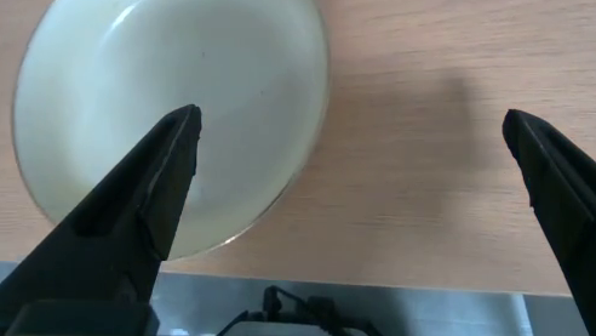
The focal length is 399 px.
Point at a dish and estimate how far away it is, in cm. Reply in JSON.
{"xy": [170, 69], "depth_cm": 19.3}
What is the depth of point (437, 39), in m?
0.171
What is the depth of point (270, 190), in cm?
16.5
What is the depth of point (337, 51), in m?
0.179
